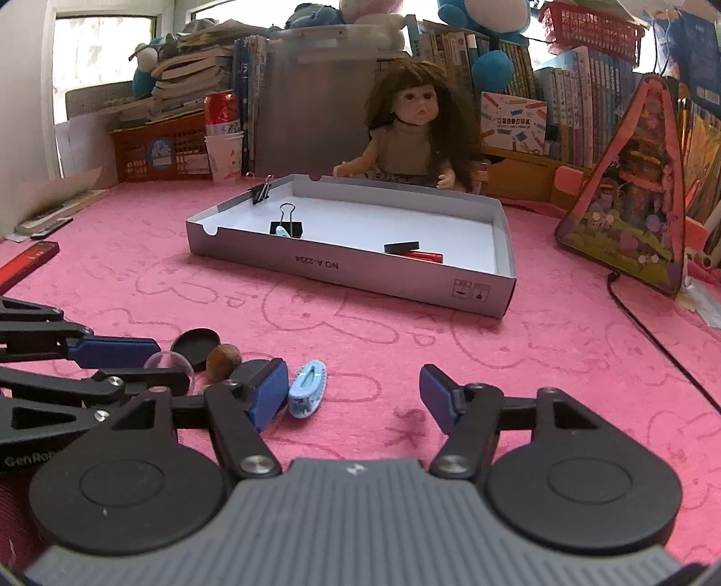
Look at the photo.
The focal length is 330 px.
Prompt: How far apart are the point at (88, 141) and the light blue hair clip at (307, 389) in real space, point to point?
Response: Around 0.88 m.

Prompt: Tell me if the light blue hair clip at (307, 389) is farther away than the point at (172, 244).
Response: no

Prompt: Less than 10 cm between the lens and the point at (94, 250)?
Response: no

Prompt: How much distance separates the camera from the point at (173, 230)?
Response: I'd estimate 0.38 m.

